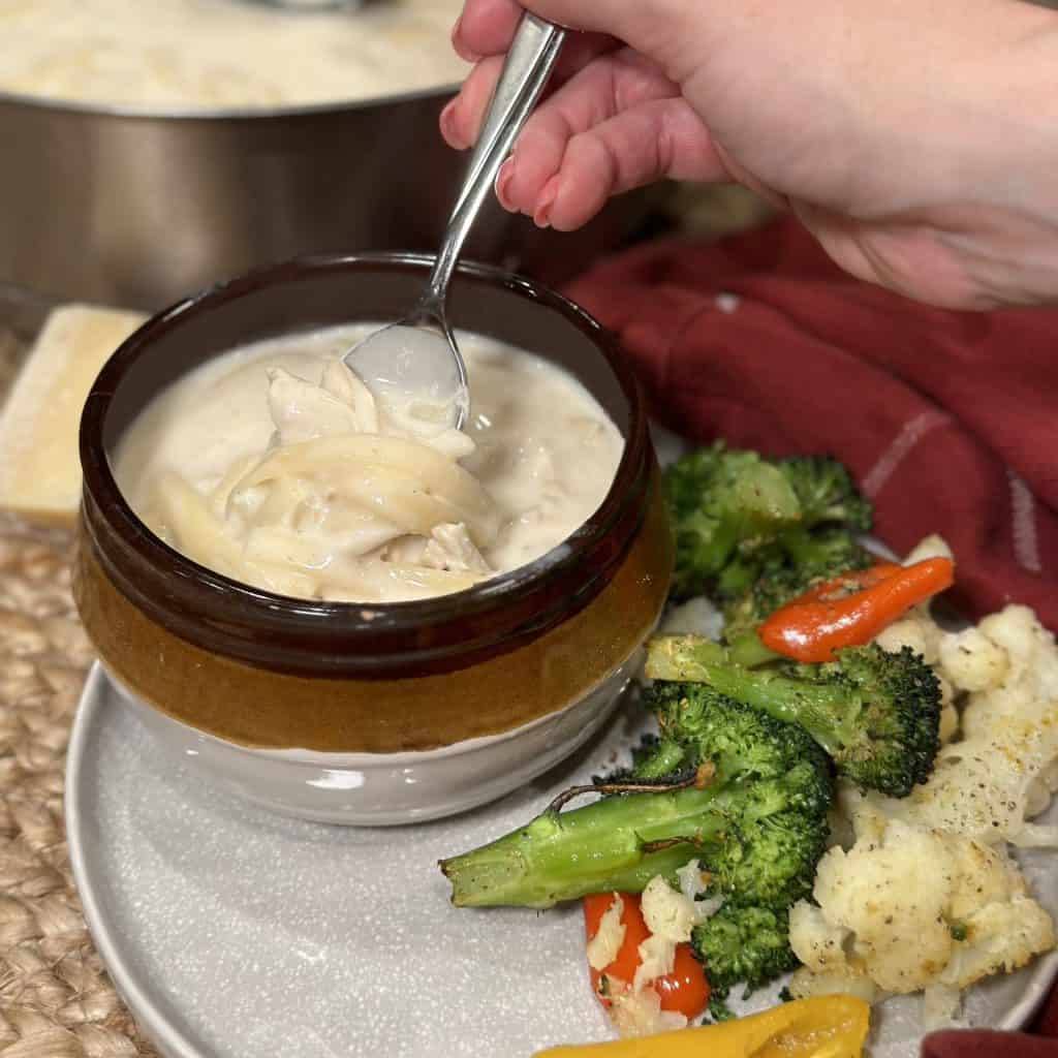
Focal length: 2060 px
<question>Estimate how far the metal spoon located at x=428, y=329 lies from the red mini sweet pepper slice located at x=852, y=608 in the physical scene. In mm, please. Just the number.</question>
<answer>123</answer>
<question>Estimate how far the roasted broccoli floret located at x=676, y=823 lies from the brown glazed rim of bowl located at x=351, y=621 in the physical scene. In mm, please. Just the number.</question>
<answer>91</answer>
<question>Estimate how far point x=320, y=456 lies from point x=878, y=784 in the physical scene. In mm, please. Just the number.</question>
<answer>145</answer>
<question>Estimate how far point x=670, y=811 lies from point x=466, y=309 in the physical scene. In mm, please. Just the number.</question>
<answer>146</answer>
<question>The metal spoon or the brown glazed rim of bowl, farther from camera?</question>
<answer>metal spoon</answer>
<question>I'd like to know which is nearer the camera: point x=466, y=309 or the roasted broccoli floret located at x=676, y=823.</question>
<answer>roasted broccoli floret located at x=676, y=823</answer>
